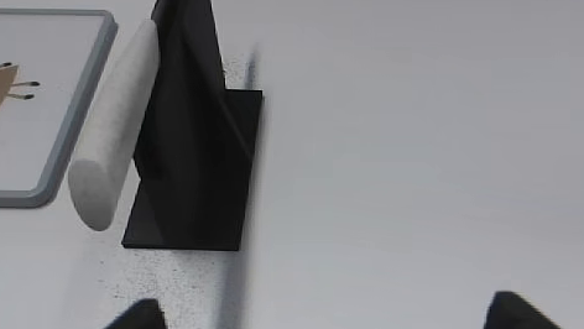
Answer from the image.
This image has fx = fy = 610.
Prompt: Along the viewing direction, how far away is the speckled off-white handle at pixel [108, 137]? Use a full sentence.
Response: The depth of the speckled off-white handle at pixel [108, 137] is 26.0 cm.

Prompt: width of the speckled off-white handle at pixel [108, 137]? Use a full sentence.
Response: From the image, the width of the speckled off-white handle at pixel [108, 137] is estimated at 2.3 cm.

